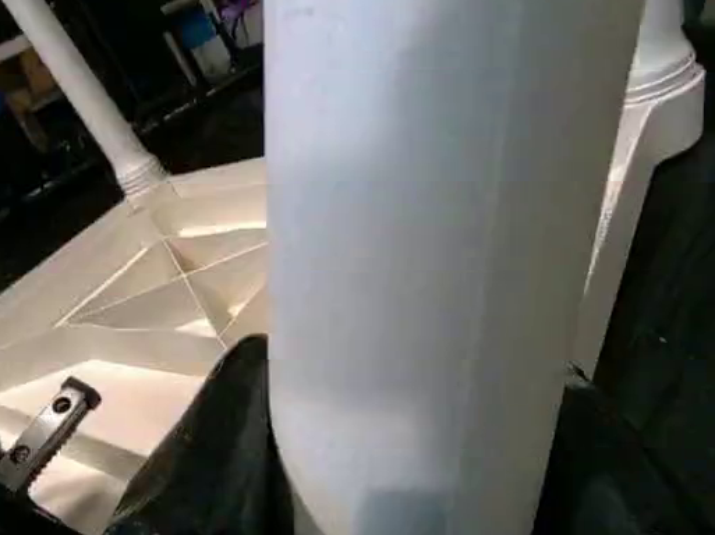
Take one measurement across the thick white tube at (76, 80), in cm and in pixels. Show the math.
Real size ≈ 3.7 cm
Edges: (62, 90), (91, 71)
Apparent size = √((91 - 62)² + (90 - 71)²) = 35 px
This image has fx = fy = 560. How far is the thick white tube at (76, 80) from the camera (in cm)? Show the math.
Depth = focal length · real size / apparent size = 560 · 3.7 / 35 = 59.2 cm
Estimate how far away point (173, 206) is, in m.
0.569
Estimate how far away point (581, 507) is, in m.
0.066
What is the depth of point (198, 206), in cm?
55.7
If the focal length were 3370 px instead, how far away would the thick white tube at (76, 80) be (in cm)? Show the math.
Depth = focal length · real size / apparent size = 3370 · 3.7 / 35 = 356.3 cm
